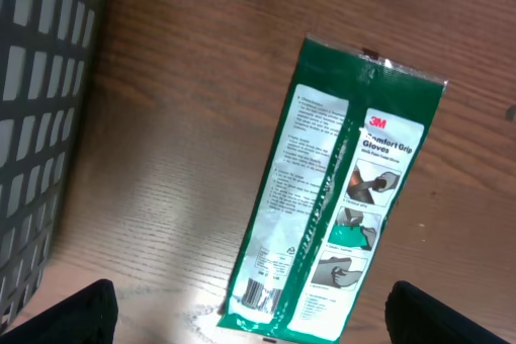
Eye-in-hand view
What is the position of the barcode relative to the gripper's fingertip point, as x, y, z in mm with camera axes x right, y down, z forward?
14, 86, 245
